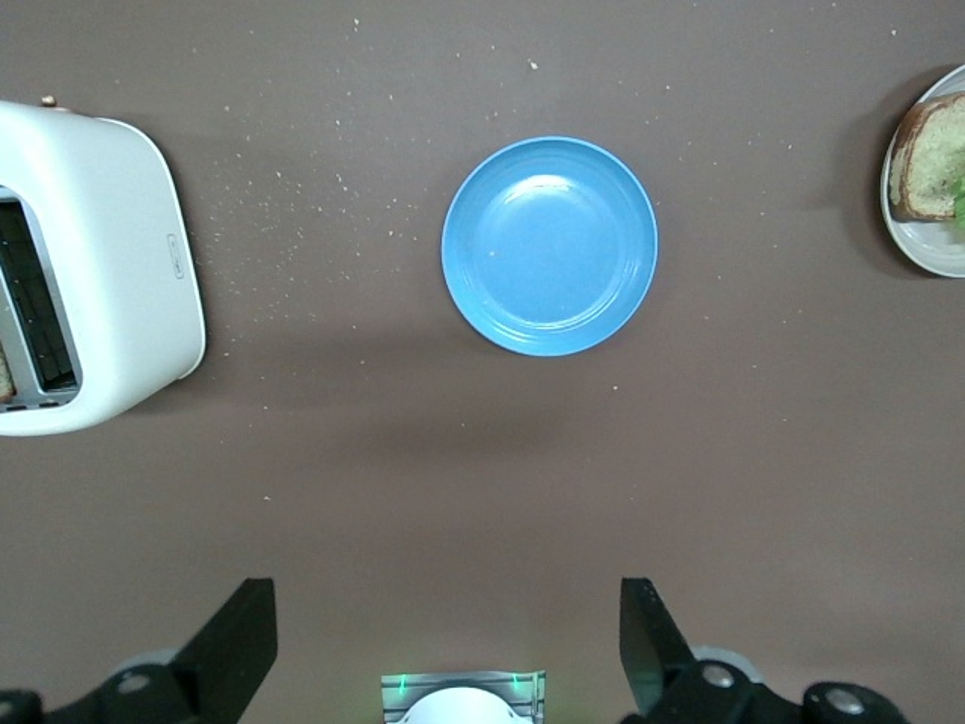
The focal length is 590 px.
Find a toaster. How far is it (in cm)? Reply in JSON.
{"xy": [101, 317], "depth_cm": 39.3}
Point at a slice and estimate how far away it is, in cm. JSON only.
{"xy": [929, 142], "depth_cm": 50.7}
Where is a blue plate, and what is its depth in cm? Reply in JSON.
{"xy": [551, 225], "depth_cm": 54.3}
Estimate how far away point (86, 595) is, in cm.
63.3
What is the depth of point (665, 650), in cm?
11.5
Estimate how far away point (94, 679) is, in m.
0.666
